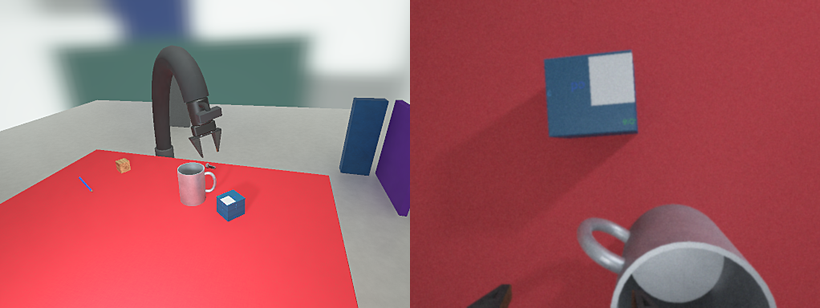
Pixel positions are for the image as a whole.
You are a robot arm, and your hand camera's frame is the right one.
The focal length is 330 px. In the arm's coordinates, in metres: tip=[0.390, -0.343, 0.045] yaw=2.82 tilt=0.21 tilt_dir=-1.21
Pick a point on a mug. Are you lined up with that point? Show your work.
Mug: pixel (676, 267)
Spot straight below the gripper: (596, 244)
Error right in the picture ~ 0.058 m
Error up in the picture ~ -0.041 m
Picture right, in the arm's axes = (cos(yaw), sin(yaw)) = (cos(2.82), sin(2.82)) = (-0.949, 0.316)
Picture up, in the arm's axes = (-sin(yaw), cos(yaw)) = (-0.316, -0.949)
Move = error right * picture right + error up * picture up = 0.058 * (-0.949, 0.316) + (-0.041) * (-0.316, -0.949) = (-0.042, 0.057) m
New position = tip + move = (0.390, -0.343) + (-0.042, 0.057) = (0.348, -0.286) m
Distance to move = sqrt((-0.042)**2 + 0.057**2) = 0.071 m
Lined up (within 0.02 m)? 0.071 >= 0.02, so no
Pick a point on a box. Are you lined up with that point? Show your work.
Box: pixel (591, 95)
Spot straight below the gripper: (596, 244)
Error right in the picture ~ -0.013 m
Error up in the picture ~ 0.095 m
Picture right, in the arm's axes = (cos(yaw), sin(yaw)) = (cos(2.82), sin(2.82)) = (-0.949, 0.316)
Picture up, in the arm's axes = (-sin(yaw), cos(yaw)) = (-0.316, -0.949)
Move = error right * picture right + error up * picture up = -0.013 * (-0.949, 0.316) + 0.095 * (-0.316, -0.949) = (-0.018, -0.094) m
New position = tip + move = (0.390, -0.343) + (-0.018, -0.094) = (0.372, -0.437) m
Distance to move = sqrt((-0.018)**2 + (-0.094)**2) = 0.096 m
Lined up (within 0.02 m)? 0.096 >= 0.02, so no
